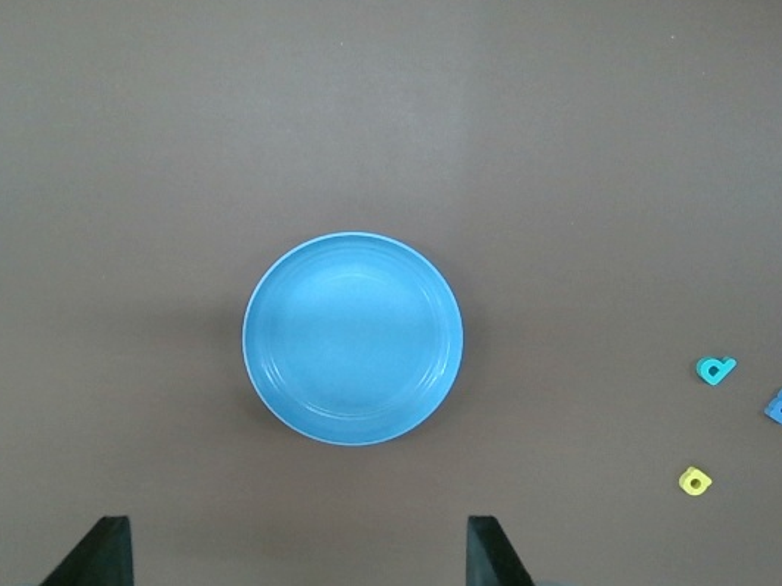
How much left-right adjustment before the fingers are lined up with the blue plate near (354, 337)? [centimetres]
2.7 cm to the right.
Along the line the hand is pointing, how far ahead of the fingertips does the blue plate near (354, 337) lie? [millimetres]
About 367 mm.
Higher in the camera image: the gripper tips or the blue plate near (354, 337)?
The blue plate near (354, 337).
